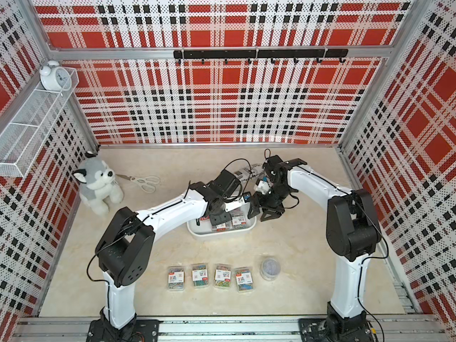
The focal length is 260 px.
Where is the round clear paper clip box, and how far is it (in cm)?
(270, 266), 84.6 cm
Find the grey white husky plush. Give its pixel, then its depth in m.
(100, 189), 0.936 m
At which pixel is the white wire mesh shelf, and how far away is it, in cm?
(13, 152), 69.8 cm
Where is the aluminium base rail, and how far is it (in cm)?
(231, 332), 76.2 cm
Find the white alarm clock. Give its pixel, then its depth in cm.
(53, 77), 81.0 cm
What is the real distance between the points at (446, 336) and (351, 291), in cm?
42.7
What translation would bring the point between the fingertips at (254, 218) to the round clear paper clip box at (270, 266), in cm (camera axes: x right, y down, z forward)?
3.7, 14.0, -8.6
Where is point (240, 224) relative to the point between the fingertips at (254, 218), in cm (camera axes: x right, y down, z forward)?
-4.7, 2.4, 1.4
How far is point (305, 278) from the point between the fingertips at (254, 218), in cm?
25.0
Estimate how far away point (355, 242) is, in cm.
54.1
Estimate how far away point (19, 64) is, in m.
0.797
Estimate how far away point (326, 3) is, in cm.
81.3
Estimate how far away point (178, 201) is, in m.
0.599
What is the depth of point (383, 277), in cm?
87.6
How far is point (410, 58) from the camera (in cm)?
86.8
